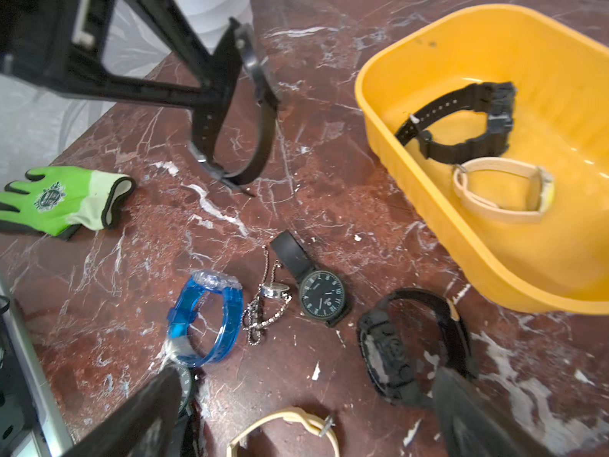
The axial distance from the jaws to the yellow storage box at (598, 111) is 15.9 cm.
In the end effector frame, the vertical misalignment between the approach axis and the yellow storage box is 7.6 cm up.
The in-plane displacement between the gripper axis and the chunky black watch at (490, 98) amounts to 15.1 cm to the right and 8.4 cm up.
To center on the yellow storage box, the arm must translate right.
